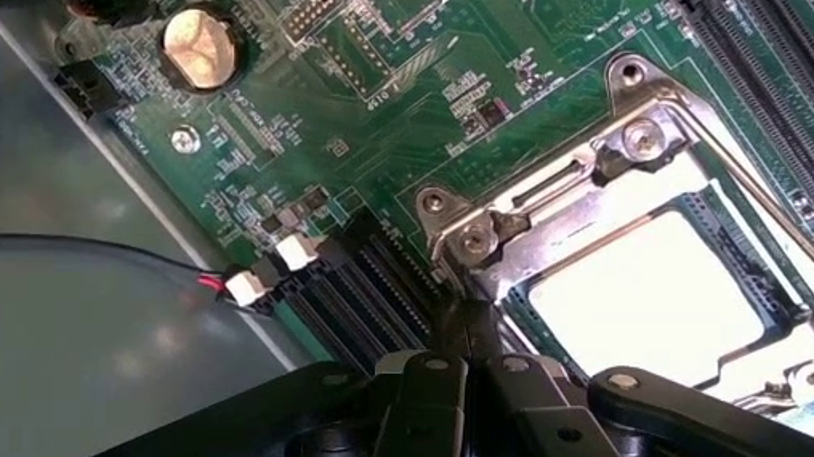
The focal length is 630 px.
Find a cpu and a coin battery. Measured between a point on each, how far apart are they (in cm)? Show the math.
Cpu: at (644, 283), depth ≈ 14.6 cm
Coin battery: at (202, 47), depth ≈ 15.7 cm
Gap across the image ≈ 12.0 cm
Depth gap = 15.7 - 14.6 = 1.1 cm
Straight-line distance = √(gap across the image² + depth gap²) = √(12.0² + 1.1²) = 12.1 cm
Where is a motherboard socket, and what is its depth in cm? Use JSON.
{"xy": [628, 137], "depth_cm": 13.7}
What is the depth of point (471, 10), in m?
0.143
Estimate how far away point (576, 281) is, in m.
0.150
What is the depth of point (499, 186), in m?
0.155
